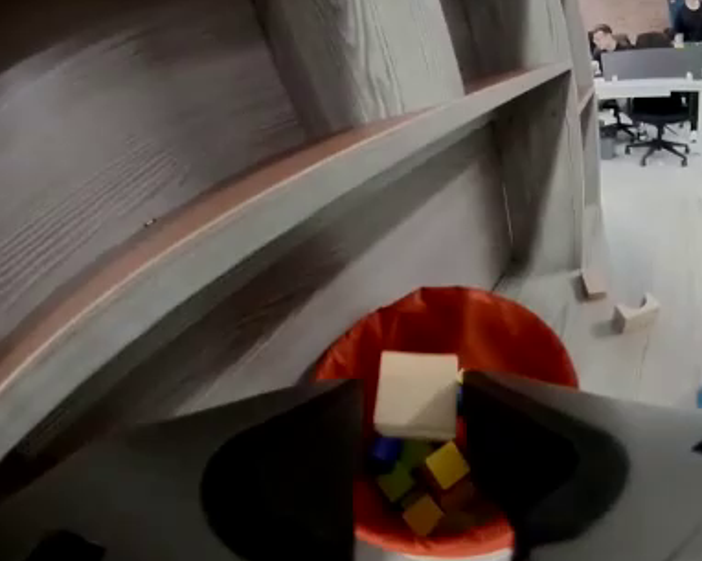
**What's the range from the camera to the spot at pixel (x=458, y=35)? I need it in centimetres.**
26.0 centimetres

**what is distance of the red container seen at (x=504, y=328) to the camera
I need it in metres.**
0.189 metres

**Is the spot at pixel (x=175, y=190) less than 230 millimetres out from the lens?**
Yep

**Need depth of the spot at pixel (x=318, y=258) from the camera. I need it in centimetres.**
23.3 centimetres

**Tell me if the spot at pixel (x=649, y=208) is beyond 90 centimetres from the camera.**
Nope

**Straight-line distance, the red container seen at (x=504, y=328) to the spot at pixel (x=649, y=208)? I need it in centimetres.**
60.3 centimetres

